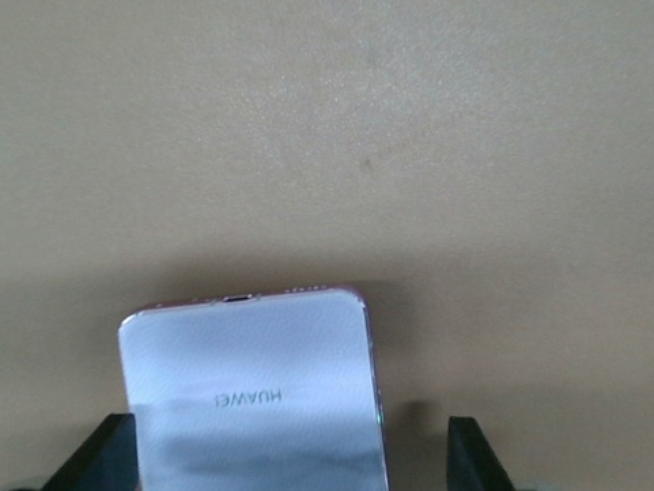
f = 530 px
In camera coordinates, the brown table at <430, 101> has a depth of 0.163 m.
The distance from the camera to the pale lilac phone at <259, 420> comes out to 0.157 m.
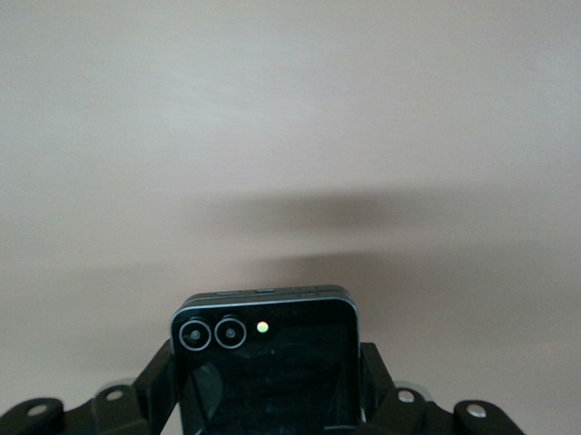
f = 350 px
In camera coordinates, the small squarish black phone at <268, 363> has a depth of 0.131 m.
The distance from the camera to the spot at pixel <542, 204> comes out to 0.267 m.
